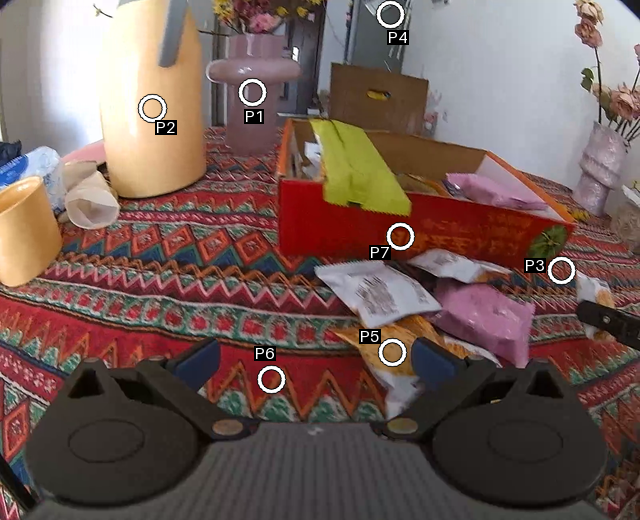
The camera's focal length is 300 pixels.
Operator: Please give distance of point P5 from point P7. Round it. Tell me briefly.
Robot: Approximately 5 inches.
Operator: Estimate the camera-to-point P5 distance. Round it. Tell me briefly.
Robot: The depth is 6 inches.
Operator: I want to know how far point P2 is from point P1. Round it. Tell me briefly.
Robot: 7 inches or so.
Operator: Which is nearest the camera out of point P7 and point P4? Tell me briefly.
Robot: That would be point P7.
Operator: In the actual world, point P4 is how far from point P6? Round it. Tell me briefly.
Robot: Approximately 127 inches.
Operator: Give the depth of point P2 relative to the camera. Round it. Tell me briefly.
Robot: I'd estimate 10 inches.
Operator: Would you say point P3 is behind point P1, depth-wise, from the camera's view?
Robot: no
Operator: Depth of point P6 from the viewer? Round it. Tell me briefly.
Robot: Around 6 inches.
